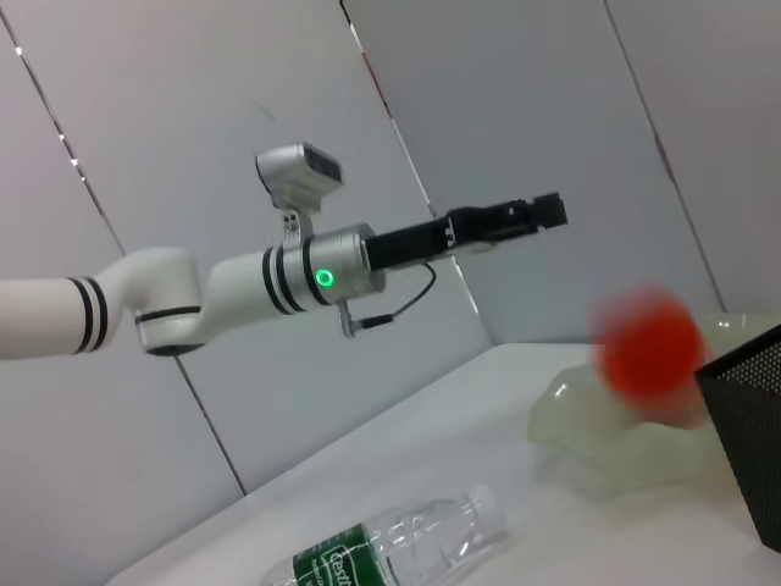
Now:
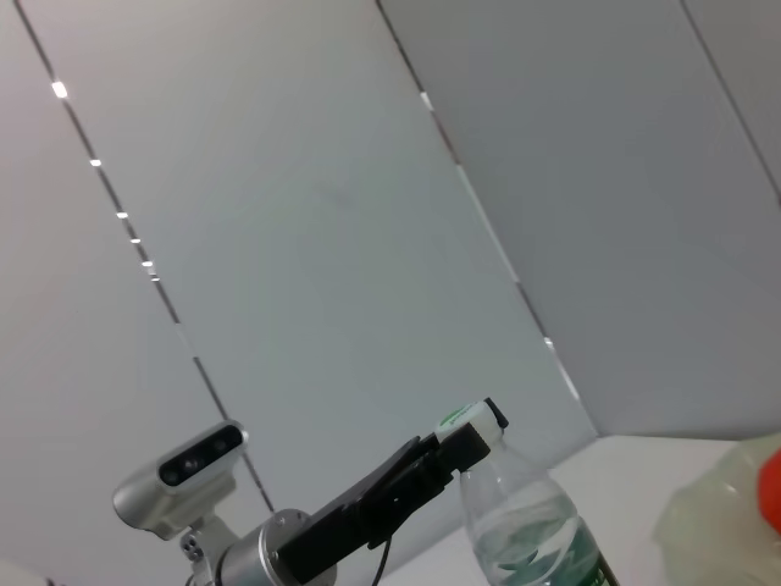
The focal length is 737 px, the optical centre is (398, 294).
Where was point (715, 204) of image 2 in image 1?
[604, 140]
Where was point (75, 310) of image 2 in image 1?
[6, 208]
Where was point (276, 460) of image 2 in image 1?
[203, 359]
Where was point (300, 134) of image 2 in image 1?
[231, 50]
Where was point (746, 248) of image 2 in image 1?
[626, 180]
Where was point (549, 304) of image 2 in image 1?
hidden
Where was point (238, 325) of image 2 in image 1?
[168, 231]
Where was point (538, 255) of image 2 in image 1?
[450, 181]
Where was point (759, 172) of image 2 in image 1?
[641, 114]
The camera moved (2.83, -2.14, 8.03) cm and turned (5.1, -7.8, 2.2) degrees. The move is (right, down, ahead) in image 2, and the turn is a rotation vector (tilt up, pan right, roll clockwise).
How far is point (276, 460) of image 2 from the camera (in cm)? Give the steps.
Same point in image 1: (203, 359)
Lens distortion: small
With the camera's turn undone = (203, 359) rotated by (-5.1, 7.8, -2.2) degrees = (309, 429)
Parallax in x = 309 − 276 = 33 px
Pixels from centre = 309 − 398 = -89 px
Depth = (focal length × move right − pixels from centre × move ahead) ÷ parallax = (737 × 2.83 − (-89) × 8.03) ÷ 33 = (2085.71 − (-714.67)) ÷ 33 = 2800.38 ÷ 33 = 84.9 cm
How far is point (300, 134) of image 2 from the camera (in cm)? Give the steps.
Same point in image 1: (231, 50)
Lens distortion: small
With the camera's turn undone = (231, 50) rotated by (-5.1, 7.8, -2.2) degrees = (329, 130)
Parallax in x = 329 − 300 = 29 px
Pixels from centre = 329 − 398 = -69 px
Depth = (focal length × move right − pixels from centre × move ahead) ÷ parallax = (737 × 2.83 − (-69) × 8.03) ÷ 29 = (2085.71 − (-554.07)) ÷ 29 = 2639.78 ÷ 29 = 91.0 cm
